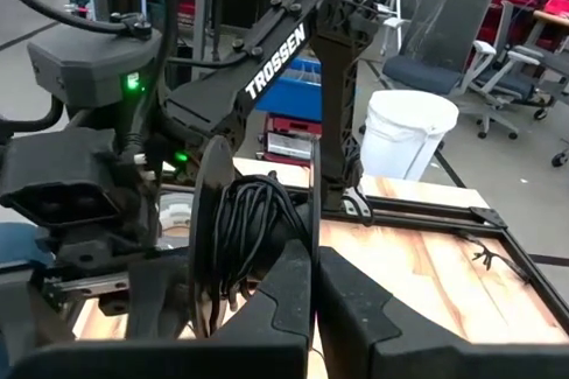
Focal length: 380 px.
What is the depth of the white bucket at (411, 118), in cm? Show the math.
Physical span ≈ 36.1 cm
Edge pixels: (367, 128), (439, 141)
Span in the image = √((439 - 367)² + (141 - 128)²) = 73 px
Depth = focal length × physical span / span in the image = 380 × 36.1 / 73 = 187.9 cm
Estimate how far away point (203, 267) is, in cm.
11.7
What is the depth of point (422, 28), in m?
2.87
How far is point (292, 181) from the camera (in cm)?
81.0
